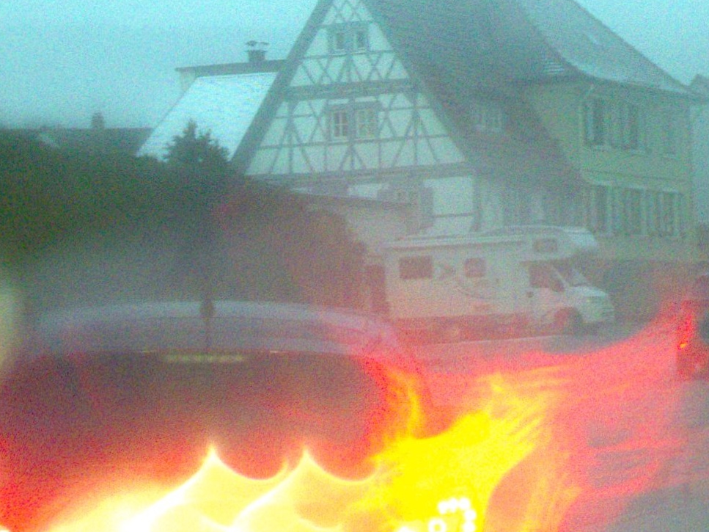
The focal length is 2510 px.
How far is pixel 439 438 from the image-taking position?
6.45 meters

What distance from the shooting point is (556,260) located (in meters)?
65.9

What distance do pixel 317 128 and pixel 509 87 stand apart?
5.87m

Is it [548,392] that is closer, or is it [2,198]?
[548,392]

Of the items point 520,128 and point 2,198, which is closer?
point 2,198

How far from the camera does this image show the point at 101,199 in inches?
1268

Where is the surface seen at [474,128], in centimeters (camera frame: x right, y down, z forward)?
(345, -395, 7262)

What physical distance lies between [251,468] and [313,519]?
20 centimetres

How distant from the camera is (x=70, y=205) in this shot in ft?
102

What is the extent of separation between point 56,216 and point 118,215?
7.67 ft

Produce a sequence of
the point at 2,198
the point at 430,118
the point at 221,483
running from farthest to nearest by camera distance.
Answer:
1. the point at 430,118
2. the point at 2,198
3. the point at 221,483

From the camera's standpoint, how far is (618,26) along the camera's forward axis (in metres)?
9.11

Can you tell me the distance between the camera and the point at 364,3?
7426 centimetres

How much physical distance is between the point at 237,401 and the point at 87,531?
50 centimetres

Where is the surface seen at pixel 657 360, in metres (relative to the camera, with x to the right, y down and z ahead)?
(4.63, 1.43, 38.43)

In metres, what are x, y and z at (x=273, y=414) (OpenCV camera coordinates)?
(-0.21, 0.37, 6.38)

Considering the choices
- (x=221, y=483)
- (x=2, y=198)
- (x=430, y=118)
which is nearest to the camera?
(x=221, y=483)

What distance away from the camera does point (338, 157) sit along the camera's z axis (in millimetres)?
74759

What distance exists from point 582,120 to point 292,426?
73432 millimetres

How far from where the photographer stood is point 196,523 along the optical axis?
20.5 feet

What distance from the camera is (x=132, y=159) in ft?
113

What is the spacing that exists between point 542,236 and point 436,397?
59.9m

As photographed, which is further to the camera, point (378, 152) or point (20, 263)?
point (378, 152)
